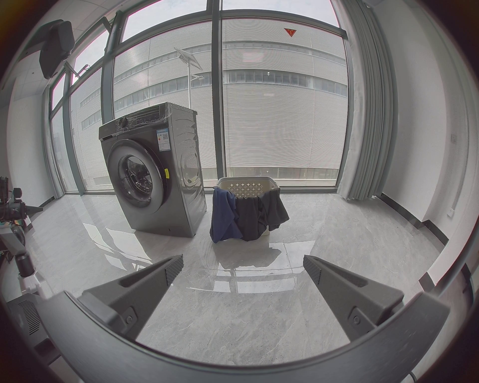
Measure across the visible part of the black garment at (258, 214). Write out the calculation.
Real size ~ 28.9 cm
Opposite edges: (235, 222), (283, 206)
Size in pixels = sqrt((283 - 235)**2 + (222 - 206)**2) = 51 px
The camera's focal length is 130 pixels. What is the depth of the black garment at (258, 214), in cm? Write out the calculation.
Depth = focal length * real size / size in pixels = 130 * 28.9 / 51 = 73.7 cm
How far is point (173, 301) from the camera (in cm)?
45.7
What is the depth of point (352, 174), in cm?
110.4
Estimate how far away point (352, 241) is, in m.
0.72
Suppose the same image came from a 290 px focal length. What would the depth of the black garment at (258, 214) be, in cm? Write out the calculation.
Depth = focal length * real size / size in pixels = 290 * 28.9 / 51 = 164.3 cm
